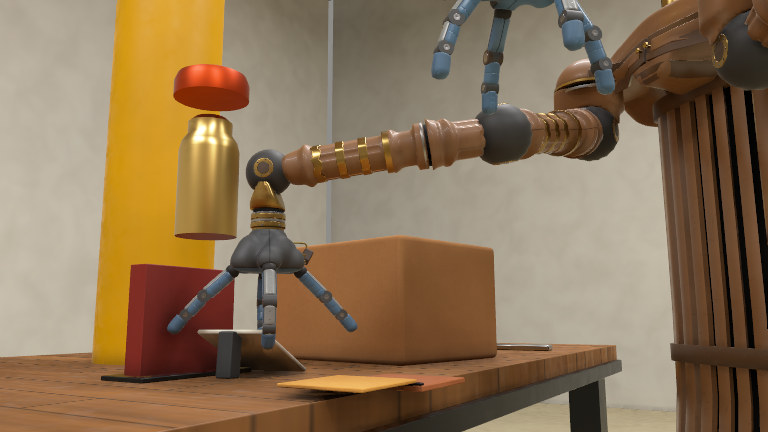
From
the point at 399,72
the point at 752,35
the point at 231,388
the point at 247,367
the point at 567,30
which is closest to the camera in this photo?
the point at 567,30

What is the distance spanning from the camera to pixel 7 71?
4625 millimetres

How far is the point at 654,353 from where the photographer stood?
615.5cm

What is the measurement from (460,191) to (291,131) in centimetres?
213.1

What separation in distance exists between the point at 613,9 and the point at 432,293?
6436 millimetres

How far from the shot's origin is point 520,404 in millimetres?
1287

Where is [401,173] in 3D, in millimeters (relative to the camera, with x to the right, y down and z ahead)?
(221, -538, 7938)

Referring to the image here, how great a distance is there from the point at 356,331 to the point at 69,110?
14.912ft

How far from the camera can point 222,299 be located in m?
1.15

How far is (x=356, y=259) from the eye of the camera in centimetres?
138.5

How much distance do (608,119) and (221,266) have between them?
5373mm

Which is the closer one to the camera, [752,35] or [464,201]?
[752,35]

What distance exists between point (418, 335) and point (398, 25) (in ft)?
24.58

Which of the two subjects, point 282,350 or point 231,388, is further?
point 282,350

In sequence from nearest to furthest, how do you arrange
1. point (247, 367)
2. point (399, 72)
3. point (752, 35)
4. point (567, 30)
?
1. point (567, 30)
2. point (752, 35)
3. point (247, 367)
4. point (399, 72)

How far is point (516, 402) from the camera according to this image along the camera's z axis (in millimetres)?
1268

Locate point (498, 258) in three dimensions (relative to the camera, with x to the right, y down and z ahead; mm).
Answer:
(1299, 482, 7118)

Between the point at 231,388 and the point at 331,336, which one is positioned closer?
the point at 231,388

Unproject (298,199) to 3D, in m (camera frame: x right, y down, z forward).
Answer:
(-1.015, -0.196, 7.447)

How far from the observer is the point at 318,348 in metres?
1.44

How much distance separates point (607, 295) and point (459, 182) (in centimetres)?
212.8

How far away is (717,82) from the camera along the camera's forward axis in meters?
1.21

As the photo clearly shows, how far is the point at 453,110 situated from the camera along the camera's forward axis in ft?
25.18
